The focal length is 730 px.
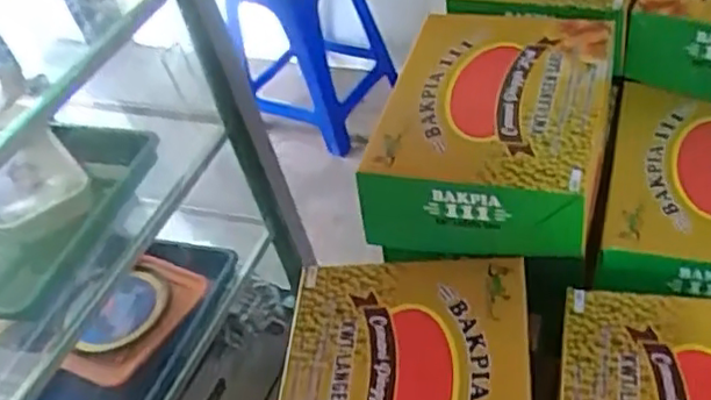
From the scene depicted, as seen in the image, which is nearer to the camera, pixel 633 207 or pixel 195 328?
pixel 633 207

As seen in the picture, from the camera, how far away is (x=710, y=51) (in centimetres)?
43.0

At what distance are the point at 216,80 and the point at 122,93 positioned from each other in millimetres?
173

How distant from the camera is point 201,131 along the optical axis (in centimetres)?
111.1

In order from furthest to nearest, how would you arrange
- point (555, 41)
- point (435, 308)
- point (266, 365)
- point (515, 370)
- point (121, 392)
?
1. point (266, 365)
2. point (121, 392)
3. point (555, 41)
4. point (435, 308)
5. point (515, 370)

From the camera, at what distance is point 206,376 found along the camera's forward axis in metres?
1.256

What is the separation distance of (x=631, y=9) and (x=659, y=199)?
13.0 cm

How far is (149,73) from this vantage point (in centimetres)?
107.1

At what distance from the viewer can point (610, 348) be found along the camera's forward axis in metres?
0.340

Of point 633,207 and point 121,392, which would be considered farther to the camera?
point 121,392

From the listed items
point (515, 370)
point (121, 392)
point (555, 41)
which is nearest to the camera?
point (515, 370)

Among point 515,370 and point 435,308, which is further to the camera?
point 435,308

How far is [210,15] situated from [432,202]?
2.175 feet

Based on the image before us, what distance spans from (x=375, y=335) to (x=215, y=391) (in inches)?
37.38

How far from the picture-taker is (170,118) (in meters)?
1.118

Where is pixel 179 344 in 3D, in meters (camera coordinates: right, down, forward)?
(-0.245, 0.207, 1.079)

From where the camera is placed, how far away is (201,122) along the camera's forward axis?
43.23 inches

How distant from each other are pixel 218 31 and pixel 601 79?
0.666 meters

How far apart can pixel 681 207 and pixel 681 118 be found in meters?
0.080

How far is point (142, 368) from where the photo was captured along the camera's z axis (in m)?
1.054

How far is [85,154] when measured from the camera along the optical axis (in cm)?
107.8

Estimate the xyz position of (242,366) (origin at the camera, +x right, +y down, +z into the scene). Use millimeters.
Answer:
(-187, 283, 1265)

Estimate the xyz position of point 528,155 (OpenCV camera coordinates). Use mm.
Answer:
(92, -24, 381)
